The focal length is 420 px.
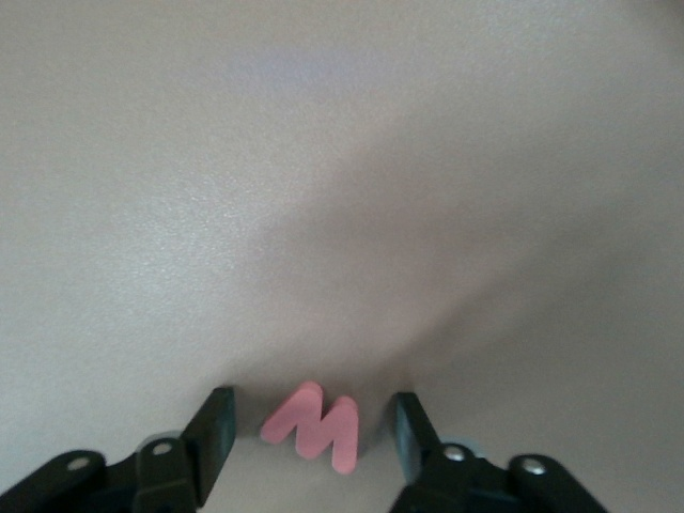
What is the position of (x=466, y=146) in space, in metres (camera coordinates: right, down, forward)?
(0.042, -0.038, 0.142)

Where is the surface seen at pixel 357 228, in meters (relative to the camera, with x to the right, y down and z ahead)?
(0.004, -0.011, 0.146)

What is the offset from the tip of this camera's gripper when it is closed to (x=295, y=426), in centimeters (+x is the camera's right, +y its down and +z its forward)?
(-0.7, 0.3, -1.1)

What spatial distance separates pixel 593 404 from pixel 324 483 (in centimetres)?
10.3

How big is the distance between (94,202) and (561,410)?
0.186m

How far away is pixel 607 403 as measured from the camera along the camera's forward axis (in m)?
0.147

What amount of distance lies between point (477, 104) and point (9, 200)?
172mm

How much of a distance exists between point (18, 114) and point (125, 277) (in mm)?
70

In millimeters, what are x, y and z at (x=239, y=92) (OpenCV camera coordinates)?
(-37, -58, 144)

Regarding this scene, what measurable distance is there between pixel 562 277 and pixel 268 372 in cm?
11.0

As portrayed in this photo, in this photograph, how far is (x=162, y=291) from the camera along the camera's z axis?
0.495 ft

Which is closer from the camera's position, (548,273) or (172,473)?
(172,473)

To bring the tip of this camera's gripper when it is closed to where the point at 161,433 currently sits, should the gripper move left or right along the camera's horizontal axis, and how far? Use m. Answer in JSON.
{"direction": "left", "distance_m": 0.058}

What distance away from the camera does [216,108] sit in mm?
144

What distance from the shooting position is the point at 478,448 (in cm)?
15.1

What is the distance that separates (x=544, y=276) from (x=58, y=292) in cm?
17.7

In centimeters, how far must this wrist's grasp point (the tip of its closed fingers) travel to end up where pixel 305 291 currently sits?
5.0

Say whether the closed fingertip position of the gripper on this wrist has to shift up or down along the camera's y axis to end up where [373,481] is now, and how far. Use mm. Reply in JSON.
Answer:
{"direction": "down", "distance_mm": 24}

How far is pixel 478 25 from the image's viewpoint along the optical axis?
13.8 centimetres

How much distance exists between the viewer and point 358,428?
0.152m

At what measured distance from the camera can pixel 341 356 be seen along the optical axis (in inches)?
5.91

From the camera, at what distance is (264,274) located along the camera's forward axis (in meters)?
0.149

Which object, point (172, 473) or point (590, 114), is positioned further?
point (590, 114)

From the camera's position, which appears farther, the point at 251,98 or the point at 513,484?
the point at 251,98

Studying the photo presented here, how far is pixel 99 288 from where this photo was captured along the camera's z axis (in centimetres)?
15.2
